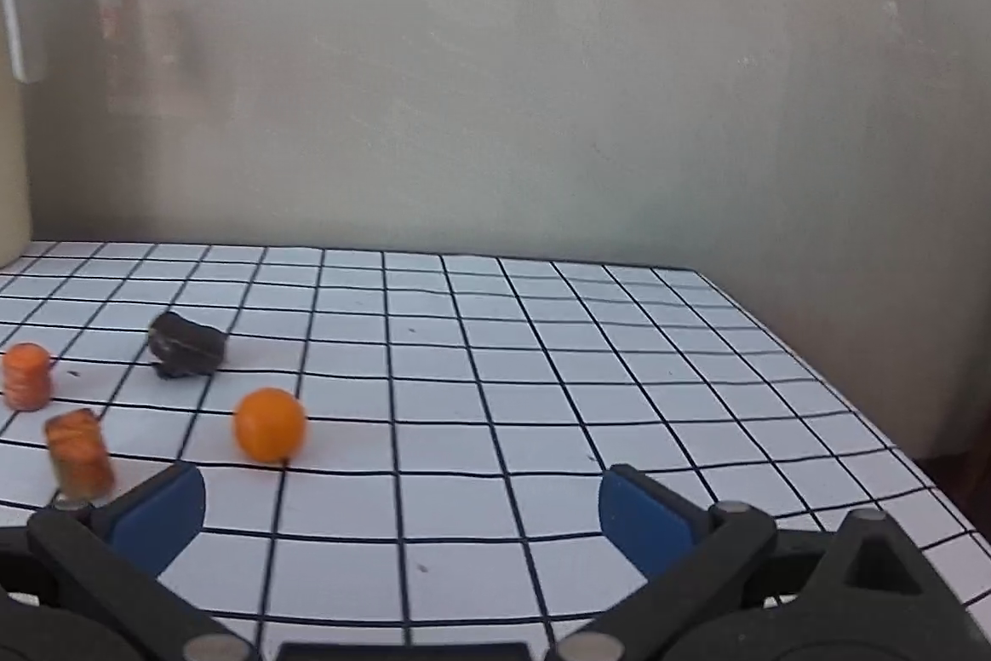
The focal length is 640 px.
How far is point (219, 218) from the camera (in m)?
0.54
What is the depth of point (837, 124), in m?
0.53
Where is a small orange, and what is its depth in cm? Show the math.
Pixel: (272, 419)
Edge pixels: (270, 387), (270, 462)
Apparent size = 462 - 387 = 75 px
Actual size ≈ 3.1 cm
Depth = focal length * actual size / apparent size = 640 * 3.1 / 75 = 26.5 cm
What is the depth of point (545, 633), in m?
0.19
